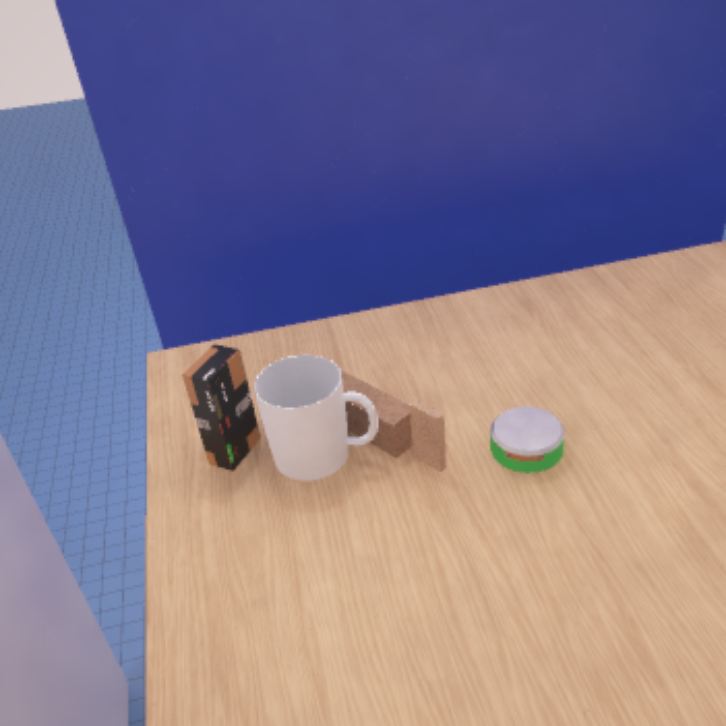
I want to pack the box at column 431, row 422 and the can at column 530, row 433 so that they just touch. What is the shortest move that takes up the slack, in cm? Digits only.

5.6

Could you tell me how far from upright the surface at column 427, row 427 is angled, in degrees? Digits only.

1

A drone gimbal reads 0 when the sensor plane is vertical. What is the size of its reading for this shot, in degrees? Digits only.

35

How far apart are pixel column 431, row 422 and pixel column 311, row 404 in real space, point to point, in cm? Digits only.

13.3

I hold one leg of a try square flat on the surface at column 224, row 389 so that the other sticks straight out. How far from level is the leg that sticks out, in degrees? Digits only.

0

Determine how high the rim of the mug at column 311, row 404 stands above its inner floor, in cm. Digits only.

11.0

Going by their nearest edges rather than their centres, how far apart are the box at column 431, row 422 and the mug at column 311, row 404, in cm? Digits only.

3.6

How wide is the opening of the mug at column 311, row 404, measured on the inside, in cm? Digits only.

9.5

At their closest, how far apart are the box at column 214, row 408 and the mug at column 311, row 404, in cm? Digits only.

2.6

